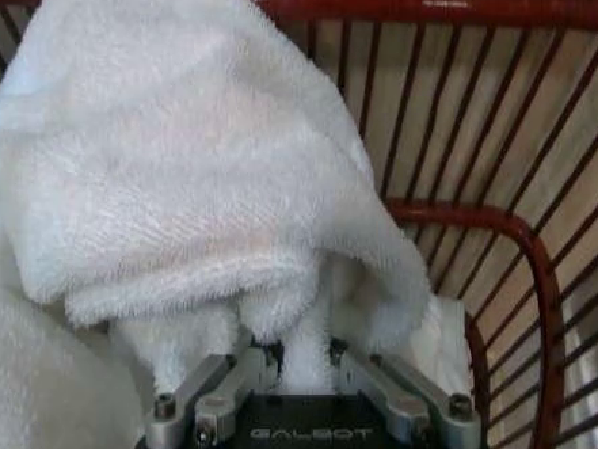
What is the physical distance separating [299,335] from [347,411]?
3.7cm

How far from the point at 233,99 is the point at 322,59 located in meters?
0.09

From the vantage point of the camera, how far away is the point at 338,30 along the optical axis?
0.760 feet

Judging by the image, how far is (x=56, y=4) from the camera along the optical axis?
19.1 centimetres

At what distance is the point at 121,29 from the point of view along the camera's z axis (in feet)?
0.59

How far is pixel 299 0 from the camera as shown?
0.21 m

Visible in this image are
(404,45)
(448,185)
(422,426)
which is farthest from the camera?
(448,185)

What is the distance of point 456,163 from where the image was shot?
29.5 cm

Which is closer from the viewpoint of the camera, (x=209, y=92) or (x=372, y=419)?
(x=372, y=419)

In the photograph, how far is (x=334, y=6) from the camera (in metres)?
0.21

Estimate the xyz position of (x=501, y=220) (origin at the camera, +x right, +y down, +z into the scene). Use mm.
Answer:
(138, -2, 310)

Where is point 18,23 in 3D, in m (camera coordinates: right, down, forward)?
(-0.155, -0.083, 0.229)

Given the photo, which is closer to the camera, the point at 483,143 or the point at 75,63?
the point at 75,63

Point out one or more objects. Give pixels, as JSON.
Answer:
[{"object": "towel", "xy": [162, 168]}]

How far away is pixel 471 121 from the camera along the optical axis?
0.27m

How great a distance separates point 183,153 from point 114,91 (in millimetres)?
40

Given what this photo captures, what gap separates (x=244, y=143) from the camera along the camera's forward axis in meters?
0.16

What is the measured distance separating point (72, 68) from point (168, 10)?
45mm
